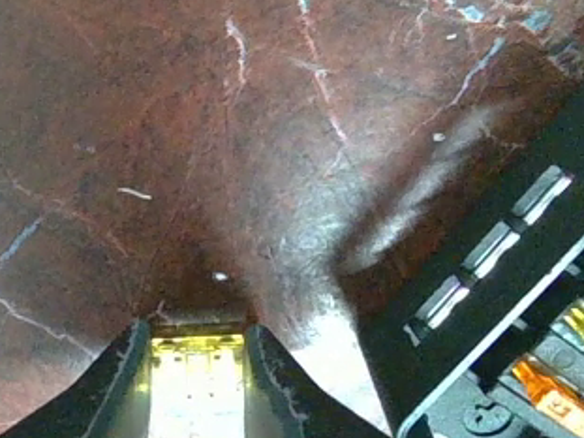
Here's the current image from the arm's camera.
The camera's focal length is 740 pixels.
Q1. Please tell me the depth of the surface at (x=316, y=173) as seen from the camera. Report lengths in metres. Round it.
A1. roughly 0.14 metres

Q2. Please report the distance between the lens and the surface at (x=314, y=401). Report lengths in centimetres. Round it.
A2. roughly 10 centimetres

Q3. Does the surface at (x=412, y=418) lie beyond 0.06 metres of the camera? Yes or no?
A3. yes

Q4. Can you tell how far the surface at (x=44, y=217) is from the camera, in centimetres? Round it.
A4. roughly 14 centimetres

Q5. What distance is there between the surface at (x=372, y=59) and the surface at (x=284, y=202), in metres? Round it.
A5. roughly 0.03 metres

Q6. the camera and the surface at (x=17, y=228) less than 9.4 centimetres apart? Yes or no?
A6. no

